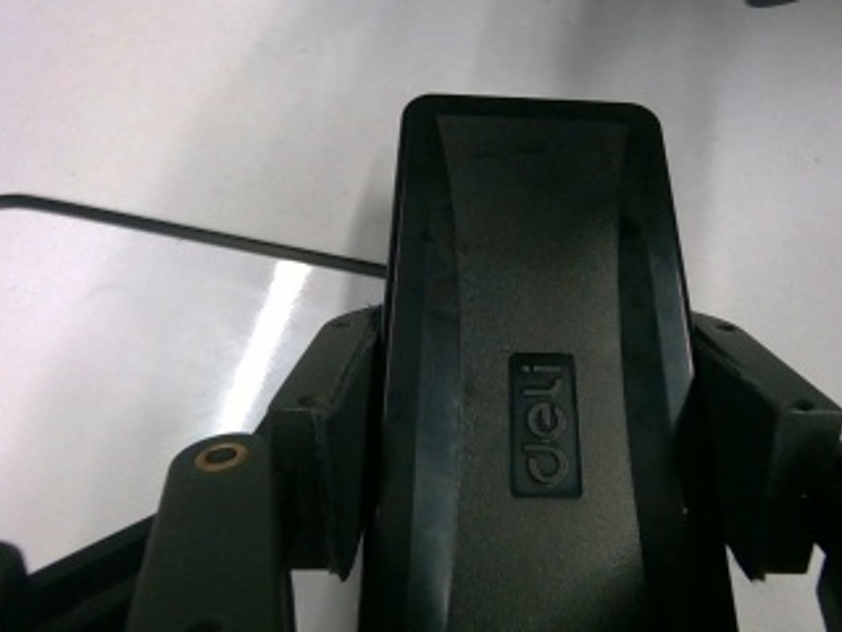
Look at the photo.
> What size is the small label along its longest edge in mm?
19
> Guess how far the small label is from the lens. (Unit: mm)
79
